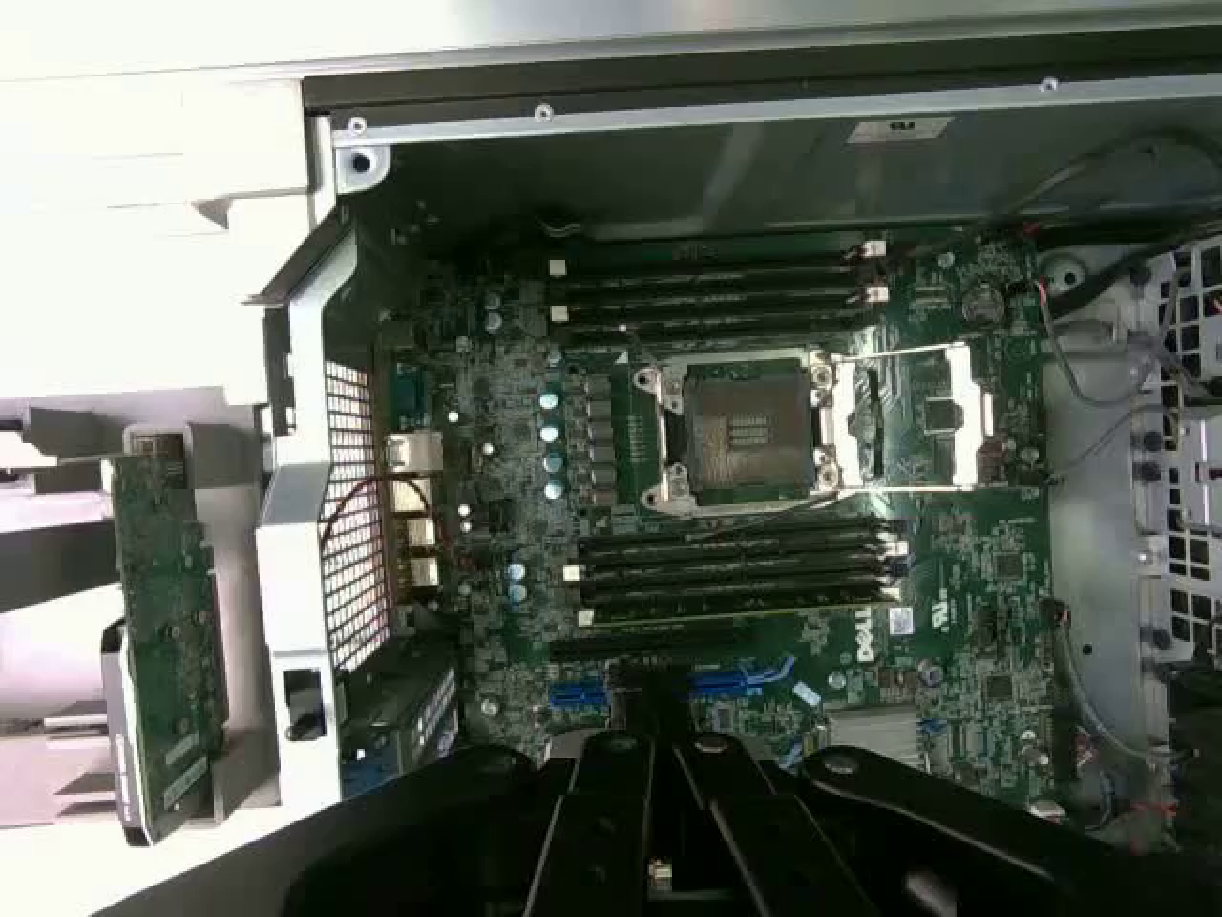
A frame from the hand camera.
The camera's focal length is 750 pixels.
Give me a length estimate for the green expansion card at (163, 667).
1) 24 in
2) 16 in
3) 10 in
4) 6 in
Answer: 4)
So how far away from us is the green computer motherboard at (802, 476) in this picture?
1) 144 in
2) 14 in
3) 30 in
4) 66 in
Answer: 2)
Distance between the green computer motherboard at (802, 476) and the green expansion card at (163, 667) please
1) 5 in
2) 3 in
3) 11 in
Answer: 3)
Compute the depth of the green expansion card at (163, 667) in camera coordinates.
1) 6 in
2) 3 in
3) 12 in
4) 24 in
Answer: 3)
